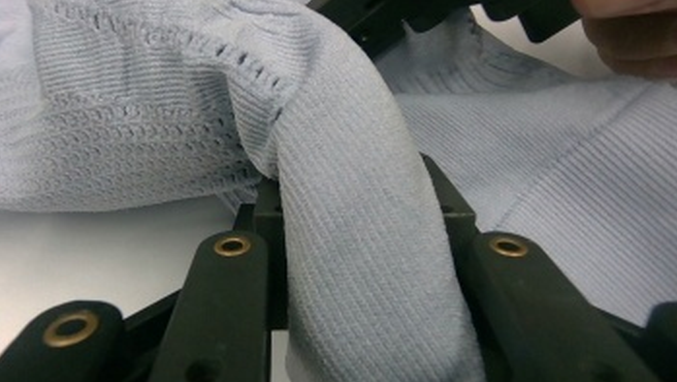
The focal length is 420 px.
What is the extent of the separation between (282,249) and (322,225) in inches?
0.55

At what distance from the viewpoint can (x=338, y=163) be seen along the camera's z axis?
0.076 meters

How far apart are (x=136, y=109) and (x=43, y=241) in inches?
3.35

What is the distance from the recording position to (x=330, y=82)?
84 millimetres

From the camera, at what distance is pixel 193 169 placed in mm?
107

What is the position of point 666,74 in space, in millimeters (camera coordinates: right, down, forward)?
(108, -38, 145)

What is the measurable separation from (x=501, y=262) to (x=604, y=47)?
111mm

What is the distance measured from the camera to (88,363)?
0.051m

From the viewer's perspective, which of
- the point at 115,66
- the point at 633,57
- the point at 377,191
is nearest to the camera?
the point at 377,191

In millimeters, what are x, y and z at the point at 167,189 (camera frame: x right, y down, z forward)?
(-48, -1, 116)

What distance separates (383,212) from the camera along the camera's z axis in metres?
0.074

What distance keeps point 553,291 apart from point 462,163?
7.2cm

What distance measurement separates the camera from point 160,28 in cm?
9.2

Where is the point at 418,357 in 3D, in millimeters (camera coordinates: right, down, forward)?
(12, 26, 66)

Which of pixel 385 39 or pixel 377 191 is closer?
pixel 377 191

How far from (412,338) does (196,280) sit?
35mm

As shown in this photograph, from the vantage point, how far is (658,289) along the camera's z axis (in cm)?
11.0

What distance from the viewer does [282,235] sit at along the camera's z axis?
0.269 ft

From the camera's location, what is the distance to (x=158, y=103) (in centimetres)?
9.7

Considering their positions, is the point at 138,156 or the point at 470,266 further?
the point at 138,156

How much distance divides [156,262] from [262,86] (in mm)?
89

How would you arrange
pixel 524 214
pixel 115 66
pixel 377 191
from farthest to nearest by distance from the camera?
1. pixel 524 214
2. pixel 115 66
3. pixel 377 191

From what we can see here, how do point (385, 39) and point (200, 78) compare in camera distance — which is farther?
point (385, 39)
